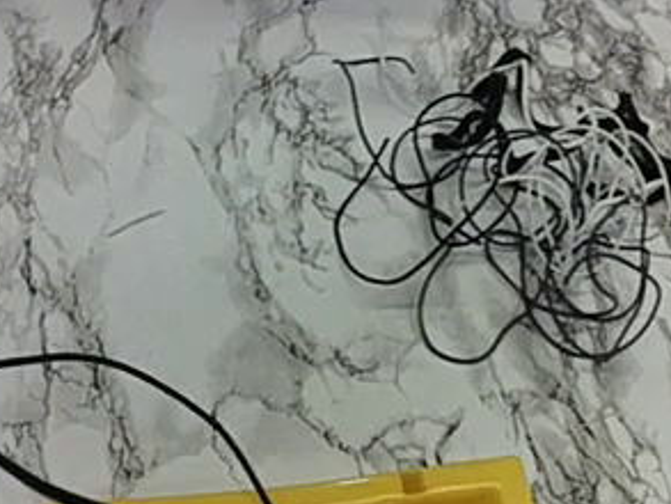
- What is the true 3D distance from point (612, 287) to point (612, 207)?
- 50 millimeters
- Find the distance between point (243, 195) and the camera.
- 368 millimeters
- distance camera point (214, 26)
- 436 millimeters
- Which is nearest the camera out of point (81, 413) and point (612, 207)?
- Point (81, 413)
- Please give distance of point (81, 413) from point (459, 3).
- 333 millimeters
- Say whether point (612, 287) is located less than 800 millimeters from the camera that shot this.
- Yep
